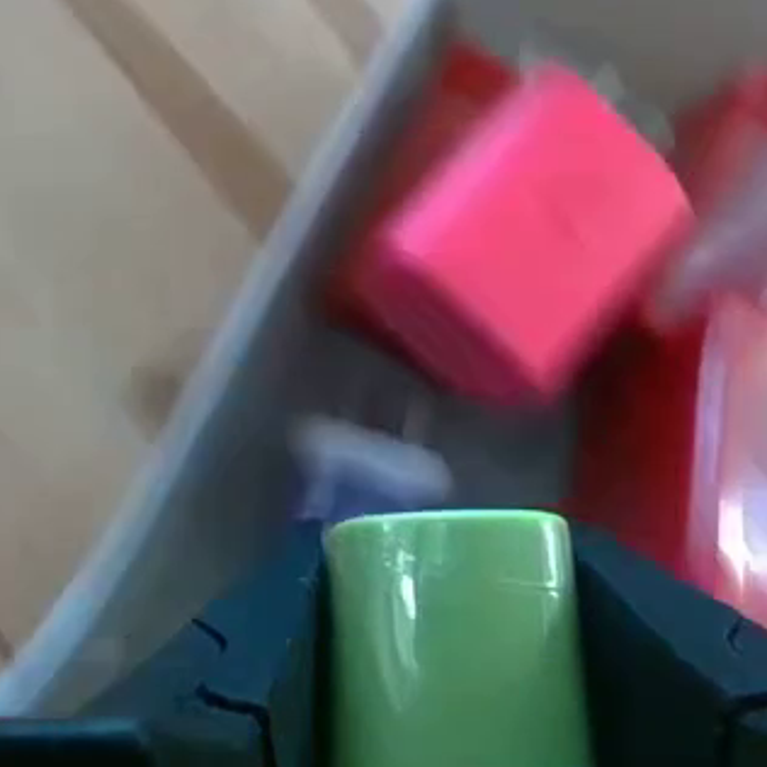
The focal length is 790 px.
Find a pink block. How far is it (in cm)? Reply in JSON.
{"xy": [532, 229], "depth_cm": 11.2}
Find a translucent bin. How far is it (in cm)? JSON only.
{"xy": [197, 491], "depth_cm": 15.7}
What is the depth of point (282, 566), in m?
0.09
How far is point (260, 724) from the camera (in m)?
0.06
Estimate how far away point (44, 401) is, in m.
0.15
